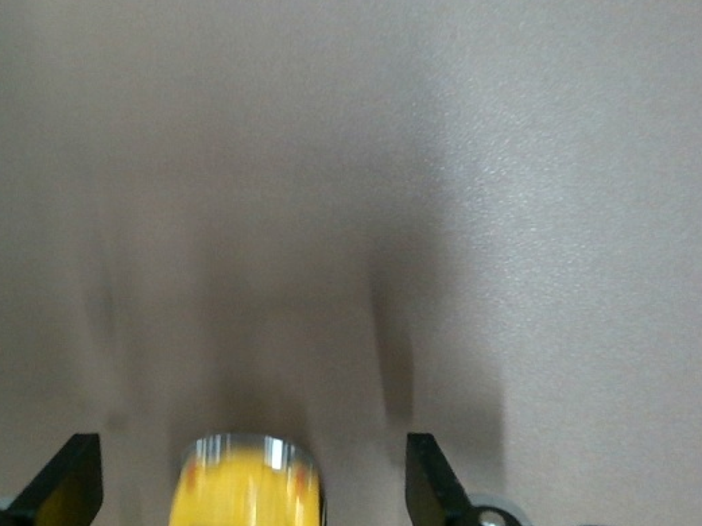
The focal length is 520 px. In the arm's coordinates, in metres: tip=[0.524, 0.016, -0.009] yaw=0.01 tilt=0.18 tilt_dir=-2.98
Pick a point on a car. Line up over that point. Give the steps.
Car: at (245, 515)
Going straight down, the gripper lands at: (254, 443)
Offset right in the image ≈ 0.005 m
Offset up in the image ≈ -0.002 m
Image right, in the arm's axes = (cos(yaw), sin(yaw)) = (cos(0.01), sin(0.01)) = (1.000, 0.010)
Image up, in the arm's axes = (-sin(yaw), cos(yaw)) = (-0.010, 1.000)
Move = offset right × image right + offset up × image up = 0.005 × (1.000, 0.010) + (-0.002) × (-0.010, 1.000) = (0.005, -0.002) m
Target = tip + move = (0.524, 0.016) + (0.005, -0.002) = (0.529, 0.014) m
Distance to move = √(0.005² + (-0.002)²) = 0.005 m
Lined up to begin with (within 0.02 m)? 0.005 < 0.02, so yes
